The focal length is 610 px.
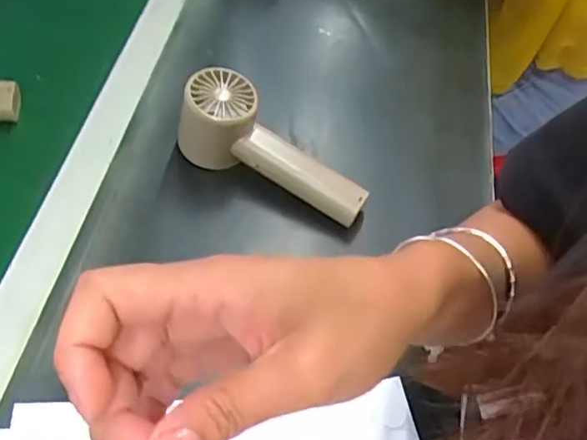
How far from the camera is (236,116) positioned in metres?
0.449

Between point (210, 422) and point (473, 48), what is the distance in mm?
602

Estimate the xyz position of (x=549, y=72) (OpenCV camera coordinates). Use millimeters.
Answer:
(337, -195, 809)

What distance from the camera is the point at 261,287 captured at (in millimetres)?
202

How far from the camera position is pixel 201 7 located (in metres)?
0.675

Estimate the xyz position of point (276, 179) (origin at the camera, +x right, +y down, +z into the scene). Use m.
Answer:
(-0.013, -0.031, 0.471)

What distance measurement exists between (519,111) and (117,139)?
560 millimetres

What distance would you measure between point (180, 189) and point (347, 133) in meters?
0.391

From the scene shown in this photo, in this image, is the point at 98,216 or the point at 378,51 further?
the point at 378,51

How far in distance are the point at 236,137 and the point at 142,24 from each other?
173 mm

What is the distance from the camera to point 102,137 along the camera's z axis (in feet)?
1.542

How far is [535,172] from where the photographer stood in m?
0.347

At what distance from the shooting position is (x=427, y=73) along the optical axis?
71.1cm

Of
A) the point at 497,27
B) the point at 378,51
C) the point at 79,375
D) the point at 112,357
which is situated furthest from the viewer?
the point at 497,27

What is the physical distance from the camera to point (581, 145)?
330 millimetres

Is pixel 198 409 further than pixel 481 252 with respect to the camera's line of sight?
No

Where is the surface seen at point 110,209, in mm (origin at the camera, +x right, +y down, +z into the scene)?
(-136, -8, 453)

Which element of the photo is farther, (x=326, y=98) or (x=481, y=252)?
(x=326, y=98)

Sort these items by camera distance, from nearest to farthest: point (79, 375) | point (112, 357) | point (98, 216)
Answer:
point (79, 375) < point (112, 357) < point (98, 216)

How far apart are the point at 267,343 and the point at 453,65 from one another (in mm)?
572

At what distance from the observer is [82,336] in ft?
0.612

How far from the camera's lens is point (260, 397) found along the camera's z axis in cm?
19.5

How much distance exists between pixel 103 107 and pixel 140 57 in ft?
0.215
